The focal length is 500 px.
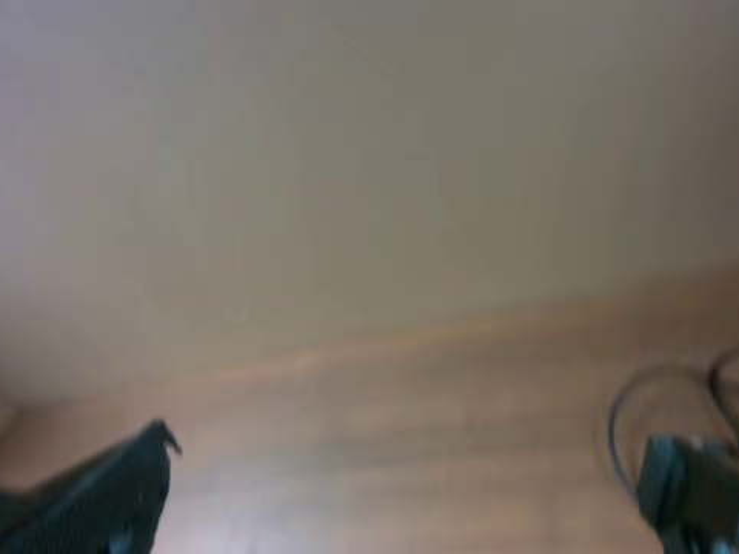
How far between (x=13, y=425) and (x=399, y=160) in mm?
917

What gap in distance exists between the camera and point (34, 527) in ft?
0.21

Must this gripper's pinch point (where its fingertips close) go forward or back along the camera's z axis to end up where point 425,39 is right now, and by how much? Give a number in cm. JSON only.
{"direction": "forward", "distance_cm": 42.7}

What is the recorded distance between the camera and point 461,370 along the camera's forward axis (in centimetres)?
66.7

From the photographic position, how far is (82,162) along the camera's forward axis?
0.68 meters

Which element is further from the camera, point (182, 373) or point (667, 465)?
point (182, 373)

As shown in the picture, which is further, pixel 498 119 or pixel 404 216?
pixel 404 216

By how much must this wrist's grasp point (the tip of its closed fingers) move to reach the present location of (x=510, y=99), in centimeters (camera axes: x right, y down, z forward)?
(15.0, -23.3, 44.9)

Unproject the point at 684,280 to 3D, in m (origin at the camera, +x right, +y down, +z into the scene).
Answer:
(0.420, 0.005, 0.629)

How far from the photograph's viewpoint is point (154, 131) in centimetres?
63.7

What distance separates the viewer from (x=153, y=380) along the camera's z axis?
0.93m

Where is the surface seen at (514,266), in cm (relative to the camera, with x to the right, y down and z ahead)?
(20.2, -1.4, 67.7)

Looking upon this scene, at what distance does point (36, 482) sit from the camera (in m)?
0.84

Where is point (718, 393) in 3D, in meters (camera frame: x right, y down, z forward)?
(0.369, 0.123, 0.495)

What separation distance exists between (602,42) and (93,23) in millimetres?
551

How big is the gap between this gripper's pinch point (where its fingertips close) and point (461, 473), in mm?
500

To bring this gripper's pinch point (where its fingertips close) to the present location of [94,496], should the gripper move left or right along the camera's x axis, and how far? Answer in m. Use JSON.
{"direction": "left", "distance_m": 0.048}

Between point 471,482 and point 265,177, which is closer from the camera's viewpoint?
point 471,482

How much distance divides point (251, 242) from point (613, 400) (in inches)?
20.05

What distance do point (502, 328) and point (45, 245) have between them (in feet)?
2.24

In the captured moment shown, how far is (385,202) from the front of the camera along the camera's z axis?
646mm

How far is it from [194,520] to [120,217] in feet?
1.37

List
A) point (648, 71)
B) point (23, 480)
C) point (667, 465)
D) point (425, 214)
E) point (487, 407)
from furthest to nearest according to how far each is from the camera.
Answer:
point (23, 480)
point (425, 214)
point (487, 407)
point (648, 71)
point (667, 465)

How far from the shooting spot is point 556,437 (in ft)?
1.75

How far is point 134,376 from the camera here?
939 millimetres

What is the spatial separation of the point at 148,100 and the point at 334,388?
17.52 inches

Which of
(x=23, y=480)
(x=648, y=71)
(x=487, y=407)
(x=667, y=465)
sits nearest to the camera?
(x=667, y=465)
